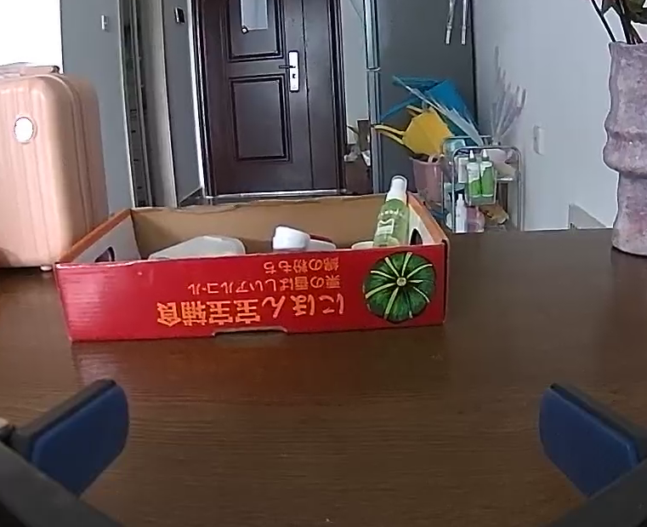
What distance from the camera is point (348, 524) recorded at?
0.289 metres

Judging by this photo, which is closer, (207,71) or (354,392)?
(354,392)

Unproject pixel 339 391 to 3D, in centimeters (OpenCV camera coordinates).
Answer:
(1.1, 8.6, 42.2)

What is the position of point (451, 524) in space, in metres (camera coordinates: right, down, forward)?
(0.061, 0.126, 0.282)

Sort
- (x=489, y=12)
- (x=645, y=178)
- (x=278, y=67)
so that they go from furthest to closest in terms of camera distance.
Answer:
1. (x=278, y=67)
2. (x=489, y=12)
3. (x=645, y=178)

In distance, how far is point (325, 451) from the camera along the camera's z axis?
0.351m

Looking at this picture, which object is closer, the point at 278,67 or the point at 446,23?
the point at 446,23

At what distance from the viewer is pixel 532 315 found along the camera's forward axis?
0.523 m

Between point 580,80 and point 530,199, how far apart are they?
0.640 metres

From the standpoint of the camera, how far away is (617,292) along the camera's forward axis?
55.5 cm

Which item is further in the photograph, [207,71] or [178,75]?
[207,71]

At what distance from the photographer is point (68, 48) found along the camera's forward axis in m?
2.771

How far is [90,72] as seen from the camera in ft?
10.004

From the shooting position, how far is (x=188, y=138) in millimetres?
4636

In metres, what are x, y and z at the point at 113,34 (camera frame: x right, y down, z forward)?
(-1.213, -1.301, 3.331)

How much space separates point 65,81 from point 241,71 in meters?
4.281

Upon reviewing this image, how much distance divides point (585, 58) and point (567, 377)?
1274mm

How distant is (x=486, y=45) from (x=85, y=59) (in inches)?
78.24

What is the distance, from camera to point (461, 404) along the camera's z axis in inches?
15.35

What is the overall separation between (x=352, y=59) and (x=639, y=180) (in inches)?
170.05

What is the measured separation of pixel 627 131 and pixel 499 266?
20.8cm

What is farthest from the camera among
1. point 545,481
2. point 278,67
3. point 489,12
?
point 278,67

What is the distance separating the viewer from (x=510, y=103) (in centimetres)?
229.4
